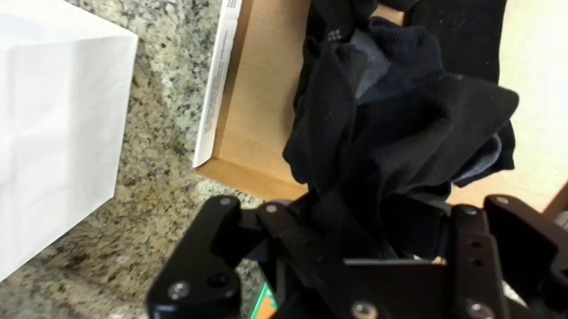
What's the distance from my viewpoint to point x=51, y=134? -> 29.5 cm.
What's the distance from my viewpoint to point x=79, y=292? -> 38.9 cm.
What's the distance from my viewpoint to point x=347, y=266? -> 8.7 cm.
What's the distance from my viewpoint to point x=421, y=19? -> 29.6 cm.
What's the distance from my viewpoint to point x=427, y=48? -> 29.3 cm.
